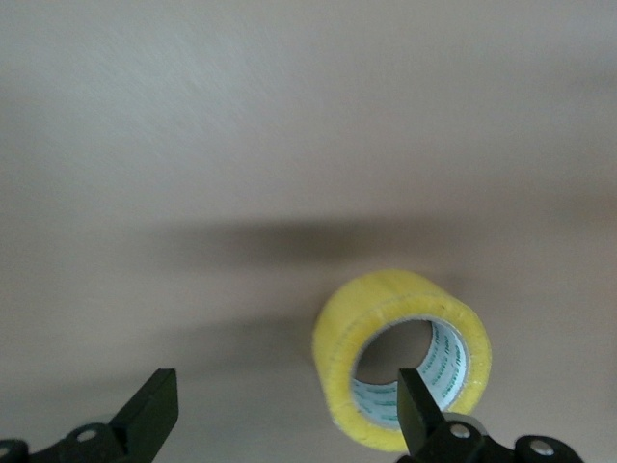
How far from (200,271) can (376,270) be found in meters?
0.12

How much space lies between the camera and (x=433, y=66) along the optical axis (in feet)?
0.82

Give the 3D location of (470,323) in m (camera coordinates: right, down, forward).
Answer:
(0.099, 0.055, 0.232)

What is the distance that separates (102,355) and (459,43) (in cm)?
31.8

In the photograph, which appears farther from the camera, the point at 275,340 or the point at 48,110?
the point at 275,340

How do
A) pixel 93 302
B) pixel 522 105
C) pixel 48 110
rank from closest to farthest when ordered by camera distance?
pixel 48 110, pixel 93 302, pixel 522 105

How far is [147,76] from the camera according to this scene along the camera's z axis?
22.4cm

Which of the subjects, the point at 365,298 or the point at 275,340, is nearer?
the point at 365,298

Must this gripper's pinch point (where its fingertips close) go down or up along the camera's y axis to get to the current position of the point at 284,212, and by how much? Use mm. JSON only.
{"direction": "up", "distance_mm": 78}

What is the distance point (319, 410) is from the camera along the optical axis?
28.4 centimetres

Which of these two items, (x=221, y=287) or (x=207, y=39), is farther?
(x=221, y=287)

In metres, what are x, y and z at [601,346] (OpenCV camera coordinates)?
(0.248, 0.095, 0.317)

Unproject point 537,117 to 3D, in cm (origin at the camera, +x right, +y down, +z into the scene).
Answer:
(16.3, -8.6, 26.8)

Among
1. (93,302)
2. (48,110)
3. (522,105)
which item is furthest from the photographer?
(522,105)

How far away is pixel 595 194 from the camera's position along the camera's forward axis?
0.945 ft

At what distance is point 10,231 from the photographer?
0.23 m

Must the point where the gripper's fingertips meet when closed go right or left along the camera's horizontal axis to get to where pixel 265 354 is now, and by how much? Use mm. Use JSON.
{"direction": "left", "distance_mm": 23}

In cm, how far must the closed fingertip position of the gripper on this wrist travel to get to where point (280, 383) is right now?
12.1

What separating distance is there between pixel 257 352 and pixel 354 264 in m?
0.09

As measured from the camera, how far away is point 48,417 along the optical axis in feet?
0.82

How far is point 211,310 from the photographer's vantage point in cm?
25.6

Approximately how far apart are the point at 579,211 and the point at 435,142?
0.441ft

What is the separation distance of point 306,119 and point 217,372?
0.19 m

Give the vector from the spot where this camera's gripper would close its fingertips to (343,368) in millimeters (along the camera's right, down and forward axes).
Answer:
(29, 17, 58)

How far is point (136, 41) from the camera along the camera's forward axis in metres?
0.22

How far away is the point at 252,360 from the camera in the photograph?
26.8 cm

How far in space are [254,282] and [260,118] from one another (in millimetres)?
109
